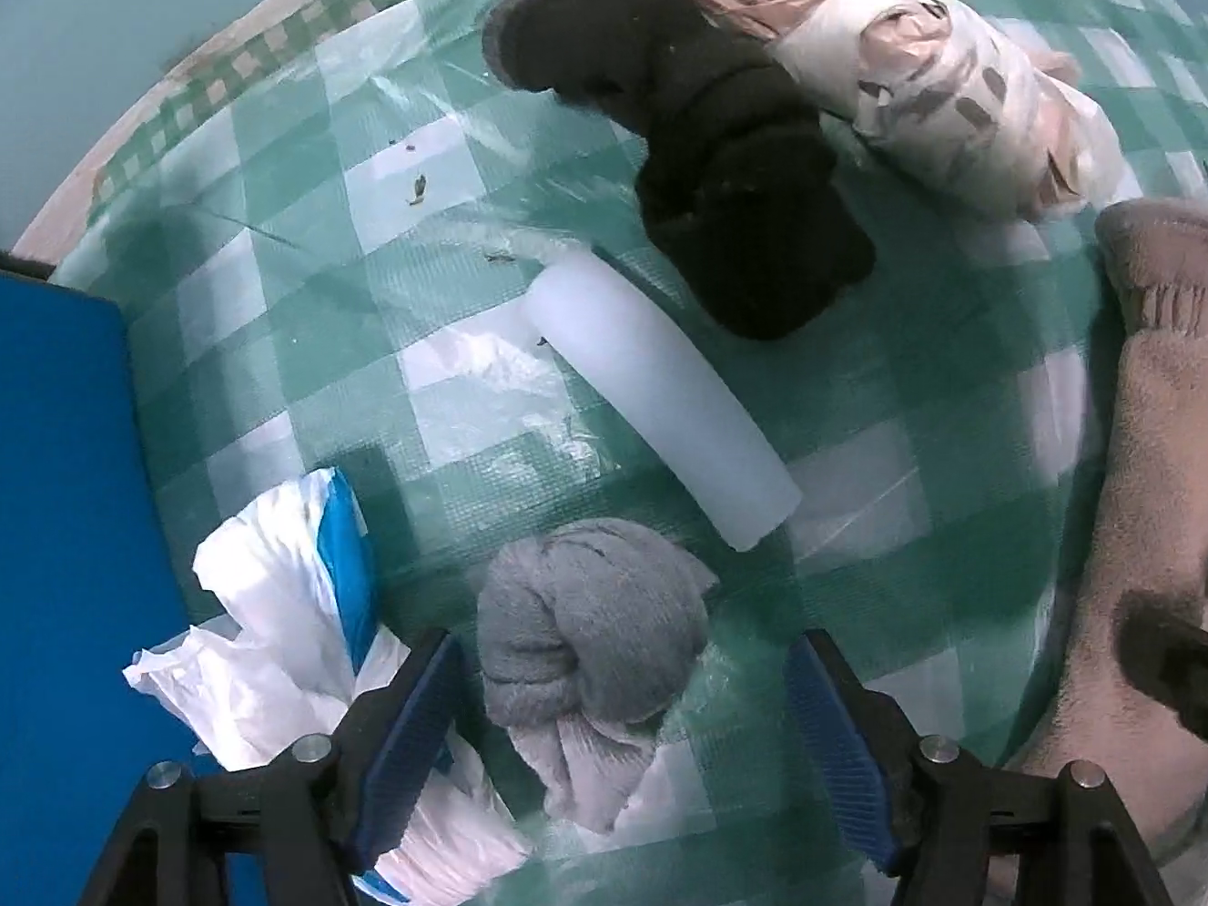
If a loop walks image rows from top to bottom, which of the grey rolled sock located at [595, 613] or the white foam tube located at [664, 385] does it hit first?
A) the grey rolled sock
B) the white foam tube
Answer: B) the white foam tube
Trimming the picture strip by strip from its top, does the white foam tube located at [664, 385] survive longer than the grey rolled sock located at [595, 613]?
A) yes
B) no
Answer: B) no
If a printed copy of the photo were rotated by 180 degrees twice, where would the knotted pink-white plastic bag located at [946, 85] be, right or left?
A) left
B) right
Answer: B) right
